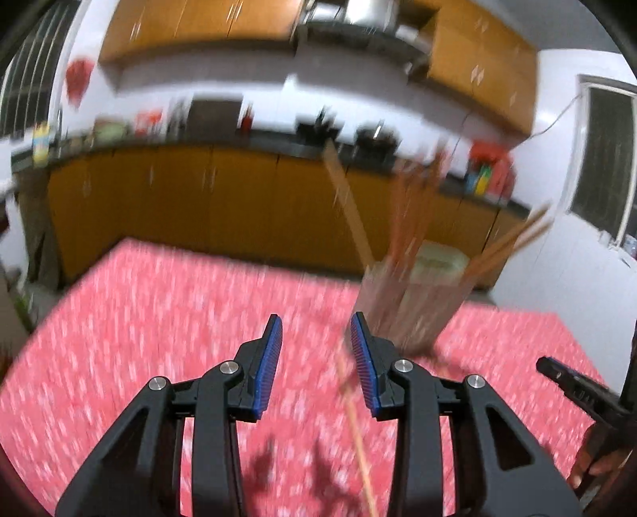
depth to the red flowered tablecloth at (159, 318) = 28.0 cm
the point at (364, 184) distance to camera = 132.5 cm
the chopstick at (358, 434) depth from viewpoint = 20.8 cm
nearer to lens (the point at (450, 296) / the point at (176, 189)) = the point at (450, 296)
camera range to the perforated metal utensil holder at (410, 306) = 25.8 cm
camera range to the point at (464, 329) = 39.9 cm
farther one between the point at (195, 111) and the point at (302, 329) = the point at (195, 111)
